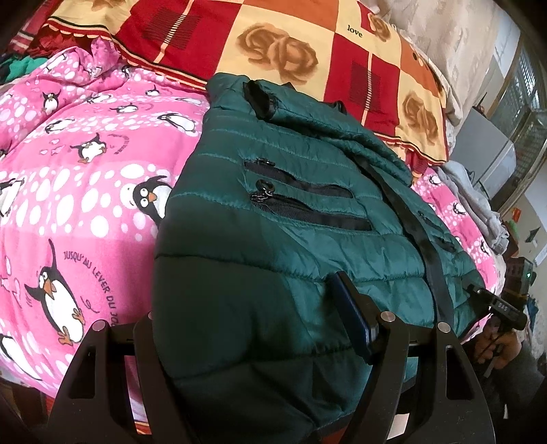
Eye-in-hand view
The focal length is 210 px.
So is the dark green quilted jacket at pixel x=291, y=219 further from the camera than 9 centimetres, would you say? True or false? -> True.
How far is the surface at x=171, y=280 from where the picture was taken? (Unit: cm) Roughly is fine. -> 8 centimetres.
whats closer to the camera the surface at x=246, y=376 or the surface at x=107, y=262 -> The surface at x=246, y=376.
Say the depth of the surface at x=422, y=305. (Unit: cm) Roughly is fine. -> 13 centimetres.
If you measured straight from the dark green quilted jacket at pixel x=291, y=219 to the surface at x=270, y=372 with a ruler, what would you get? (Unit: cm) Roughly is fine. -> 9 centimetres.
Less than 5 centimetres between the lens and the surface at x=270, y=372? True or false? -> False.
